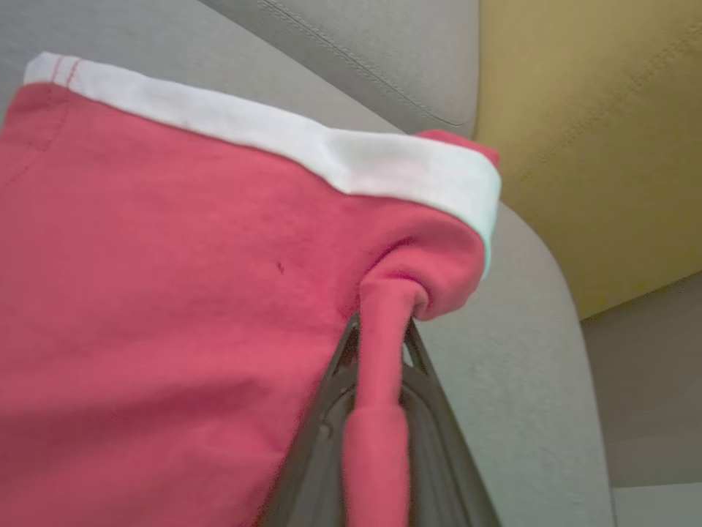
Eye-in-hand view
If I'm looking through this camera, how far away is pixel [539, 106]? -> I'd say 39.9 cm.
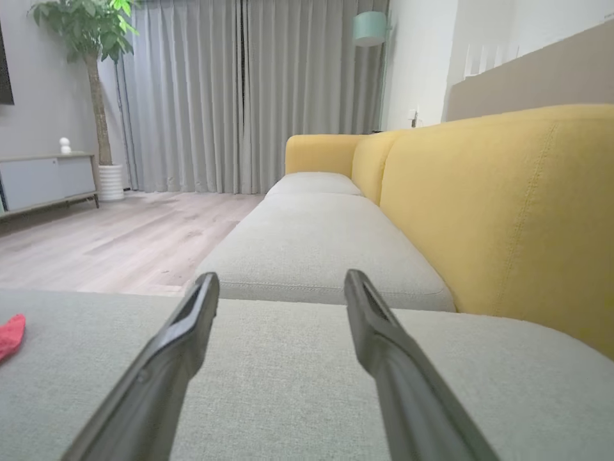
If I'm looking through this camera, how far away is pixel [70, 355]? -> I'd say 30.3 cm.
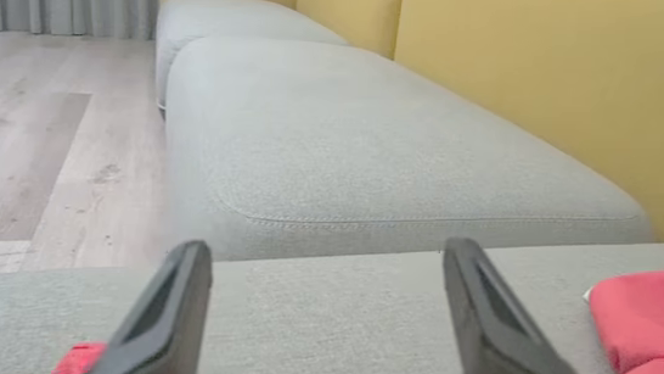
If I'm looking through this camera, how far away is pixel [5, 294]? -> I'd say 35.2 cm.
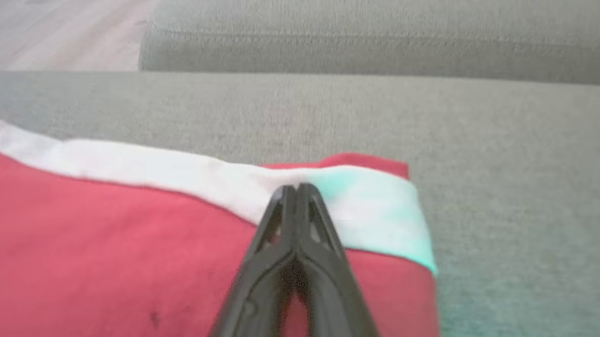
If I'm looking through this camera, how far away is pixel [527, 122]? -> I'd say 19.0 cm.
